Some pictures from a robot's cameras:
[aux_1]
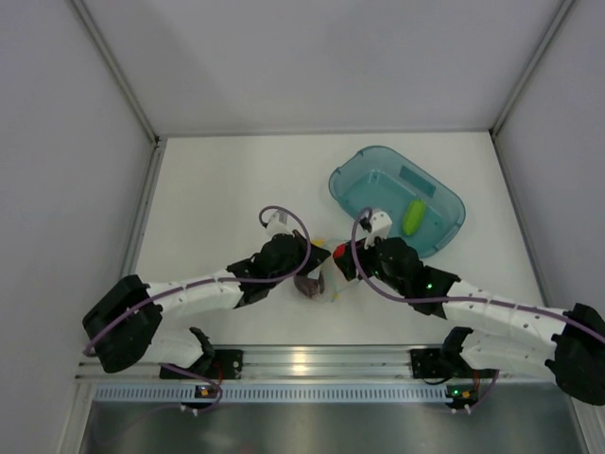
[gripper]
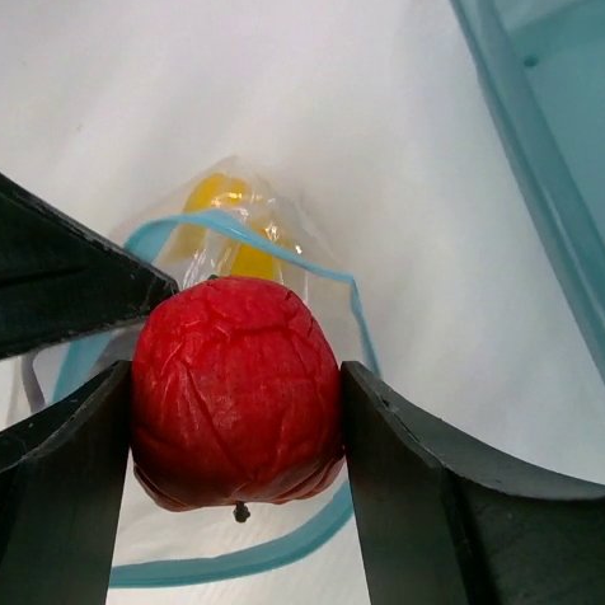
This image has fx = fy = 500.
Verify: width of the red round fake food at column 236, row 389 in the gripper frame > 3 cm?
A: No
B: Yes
B
